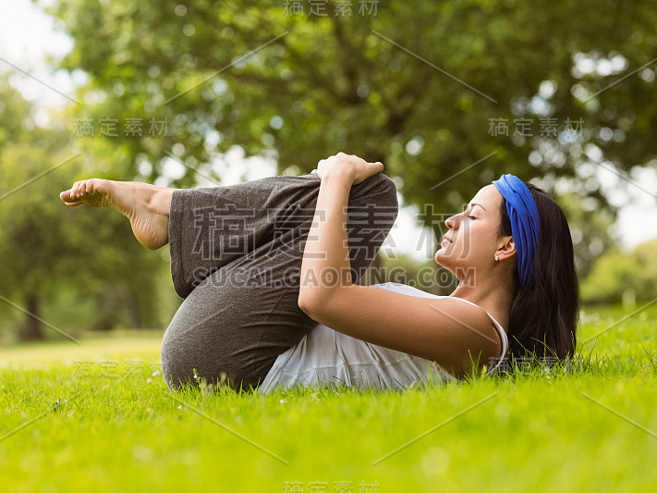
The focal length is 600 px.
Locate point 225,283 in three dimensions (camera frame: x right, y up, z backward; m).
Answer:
(-0.54, -0.19, -3.16)

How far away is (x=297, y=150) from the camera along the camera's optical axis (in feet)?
41.7

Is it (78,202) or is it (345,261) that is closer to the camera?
(345,261)

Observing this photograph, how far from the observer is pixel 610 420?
216 centimetres

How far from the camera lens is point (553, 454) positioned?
1843mm

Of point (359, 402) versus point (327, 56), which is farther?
point (327, 56)

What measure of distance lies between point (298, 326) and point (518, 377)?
1128 millimetres

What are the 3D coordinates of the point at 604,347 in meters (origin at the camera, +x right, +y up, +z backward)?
(2.10, -0.77, -4.56)

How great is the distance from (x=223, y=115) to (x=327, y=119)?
2215 millimetres

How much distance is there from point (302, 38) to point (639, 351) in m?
10.3

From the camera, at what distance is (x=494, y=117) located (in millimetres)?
11644

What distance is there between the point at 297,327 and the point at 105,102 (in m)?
10.2

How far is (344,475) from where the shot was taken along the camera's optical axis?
1.81 meters

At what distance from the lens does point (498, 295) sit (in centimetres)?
337

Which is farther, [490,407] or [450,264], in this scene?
[450,264]

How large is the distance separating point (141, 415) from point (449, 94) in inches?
433

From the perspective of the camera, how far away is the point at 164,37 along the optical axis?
10042mm

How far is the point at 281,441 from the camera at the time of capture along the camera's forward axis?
210 centimetres

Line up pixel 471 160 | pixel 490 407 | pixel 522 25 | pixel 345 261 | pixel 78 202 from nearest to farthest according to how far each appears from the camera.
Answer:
pixel 490 407
pixel 345 261
pixel 78 202
pixel 522 25
pixel 471 160

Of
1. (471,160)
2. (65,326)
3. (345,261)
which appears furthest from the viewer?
(65,326)

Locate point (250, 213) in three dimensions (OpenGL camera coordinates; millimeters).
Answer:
(-409, 175, -3164)

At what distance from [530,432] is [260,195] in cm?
178

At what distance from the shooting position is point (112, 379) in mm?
4471
